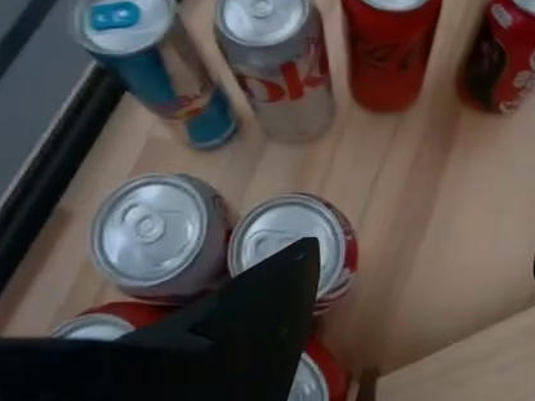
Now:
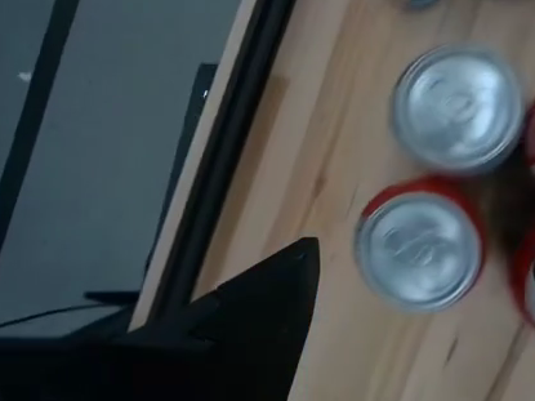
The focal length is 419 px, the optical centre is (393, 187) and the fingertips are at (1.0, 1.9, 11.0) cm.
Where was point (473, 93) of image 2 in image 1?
[165, 215]
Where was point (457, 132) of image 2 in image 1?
[145, 252]
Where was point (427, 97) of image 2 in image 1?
[120, 222]
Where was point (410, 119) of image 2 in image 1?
[104, 244]
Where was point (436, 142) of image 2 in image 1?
[124, 263]
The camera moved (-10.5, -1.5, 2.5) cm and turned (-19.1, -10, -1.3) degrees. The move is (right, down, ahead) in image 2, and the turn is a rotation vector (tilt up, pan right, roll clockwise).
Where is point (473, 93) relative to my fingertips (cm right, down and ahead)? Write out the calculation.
Same point in image 1: (165, 215)
Lens distortion: small
With the camera's turn undone = (165, 215) rotated by (19.1, 10, 1.3) degrees = (248, 71)
Parallax in x = 248 - 473 = -225 px
Pixels from centre = 248 - 393 = -145 px
Depth = (focal length * move right - pixels from centre * move ahead) / parallax = (419 * (-10.5) - (-145) * 2.5) / (-225) = (-4399.5 - (-362.5)) / (-225) = -4037 / (-225) = 17.9 cm
Right of the camera = (x - centre x) * depth / focal length = (473 - 393) * 17.9 / 419 = 3.4 cm
Down from the camera = (y - centre y) * depth / focal length = (93 - 187) * 17.9 / 419 = -4.0 cm
From the fingertips = (right, down, depth) - fingertips = (3.4, -4.0, 17.9) - (1.0, 1.9, 11.0) = (2.4, -5.9, 6.9) cm
Is that point where the fingertips would close? no
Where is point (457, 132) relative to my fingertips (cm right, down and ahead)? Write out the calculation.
Same point in image 1: (145, 252)
Lens distortion: small
With the camera's turn undone = (145, 252) rotated by (19.1, 10, 1.3) degrees = (235, 107)
Parallax in x = 235 - 457 = -222 px
Pixels from centre = 235 - 393 = -158 px
Depth = (focal length * move right - pixels from centre * move ahead) / parallax = (419 * (-10.5) - (-158) * 2.5) / (-222) = (-4399.5 - (-395)) / (-222) = -4004.5 / (-222) = 18.0 cm
Right of the camera = (x - centre x) * depth / focal length = (457 - 393) * 18.0 / 419 = 2.7 cm
Down from the camera = (y - centre y) * depth / focal length = (132 - 187) * 18.0 / 419 = -2.4 cm
From the fingertips = (right, down, depth) - fingertips = (2.7, -2.4, 18.0) - (1.0, 1.9, 11.0) = (1.7, -4.3, 7.0) cm
Is that point where the fingertips would close? no
